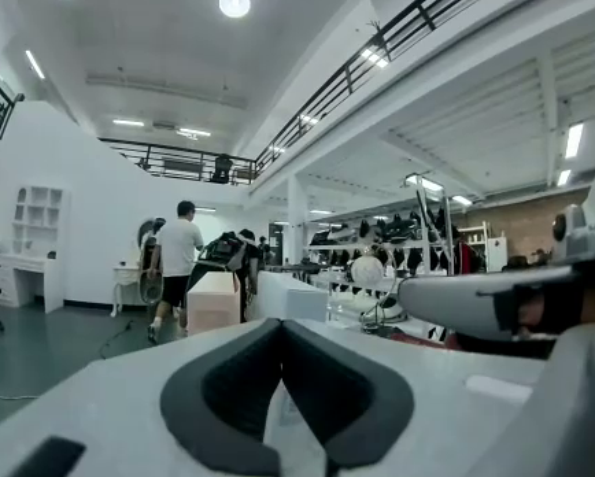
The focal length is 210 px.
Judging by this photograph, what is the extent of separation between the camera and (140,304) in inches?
112.34

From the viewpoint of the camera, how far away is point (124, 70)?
138.86 inches

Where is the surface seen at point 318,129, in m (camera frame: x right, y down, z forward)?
(0.320, -1.538, 2.685)

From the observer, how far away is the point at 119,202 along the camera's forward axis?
109.19 inches

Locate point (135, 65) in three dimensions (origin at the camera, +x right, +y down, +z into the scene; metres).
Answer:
(-4.397, -4.673, 3.477)

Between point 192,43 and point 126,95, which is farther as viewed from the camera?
point 126,95

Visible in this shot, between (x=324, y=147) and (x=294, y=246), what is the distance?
1583mm

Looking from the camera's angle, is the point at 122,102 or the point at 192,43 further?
the point at 122,102

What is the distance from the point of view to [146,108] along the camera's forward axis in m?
5.222

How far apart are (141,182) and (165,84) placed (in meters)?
4.085

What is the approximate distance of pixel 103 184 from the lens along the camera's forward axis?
2.584m

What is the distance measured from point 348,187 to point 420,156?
197.5 centimetres

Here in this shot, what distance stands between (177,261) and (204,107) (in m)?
6.119

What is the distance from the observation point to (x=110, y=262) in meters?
2.653

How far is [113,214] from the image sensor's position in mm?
2702

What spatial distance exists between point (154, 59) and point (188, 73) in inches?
41.13

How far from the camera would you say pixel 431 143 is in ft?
9.431

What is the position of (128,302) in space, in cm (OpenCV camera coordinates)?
(-274.0, 112.0, 273.3)

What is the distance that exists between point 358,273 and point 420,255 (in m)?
1.903

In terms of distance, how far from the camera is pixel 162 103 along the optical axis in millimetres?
5201
